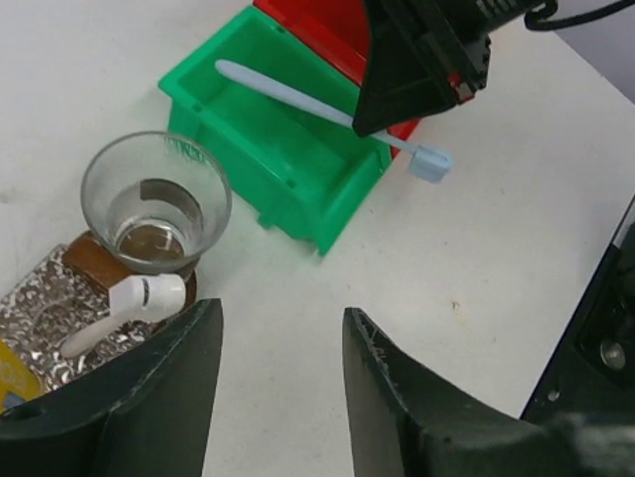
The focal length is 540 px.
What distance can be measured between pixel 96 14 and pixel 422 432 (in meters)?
0.529

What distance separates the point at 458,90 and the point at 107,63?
0.320m

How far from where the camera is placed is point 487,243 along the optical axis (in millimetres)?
545

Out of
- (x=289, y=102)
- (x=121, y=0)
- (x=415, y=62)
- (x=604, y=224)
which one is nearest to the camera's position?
(x=415, y=62)

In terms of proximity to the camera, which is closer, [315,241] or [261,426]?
[261,426]

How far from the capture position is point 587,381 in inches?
20.64

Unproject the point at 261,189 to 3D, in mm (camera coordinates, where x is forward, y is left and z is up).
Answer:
(431, 44, 39)

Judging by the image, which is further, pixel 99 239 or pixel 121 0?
pixel 121 0

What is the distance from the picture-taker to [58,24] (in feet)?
1.553

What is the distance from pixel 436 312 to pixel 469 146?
0.197 metres

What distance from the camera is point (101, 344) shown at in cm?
30.1

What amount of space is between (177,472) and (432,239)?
448mm

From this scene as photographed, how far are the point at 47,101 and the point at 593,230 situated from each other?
1.845ft

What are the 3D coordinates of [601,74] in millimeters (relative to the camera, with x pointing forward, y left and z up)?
(723, -372, 214)

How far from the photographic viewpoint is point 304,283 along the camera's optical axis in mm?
463

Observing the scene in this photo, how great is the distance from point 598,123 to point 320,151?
38.2 cm

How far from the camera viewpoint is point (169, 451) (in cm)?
9.3

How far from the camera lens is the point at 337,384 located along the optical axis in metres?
0.439

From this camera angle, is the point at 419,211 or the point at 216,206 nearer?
the point at 216,206

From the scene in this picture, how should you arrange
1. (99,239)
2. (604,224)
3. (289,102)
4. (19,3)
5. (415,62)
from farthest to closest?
(604,224) > (19,3) > (289,102) > (415,62) > (99,239)

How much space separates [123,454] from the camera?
70mm

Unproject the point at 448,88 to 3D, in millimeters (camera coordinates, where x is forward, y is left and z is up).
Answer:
(318, -76, 87)

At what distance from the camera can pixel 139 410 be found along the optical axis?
0.077 meters
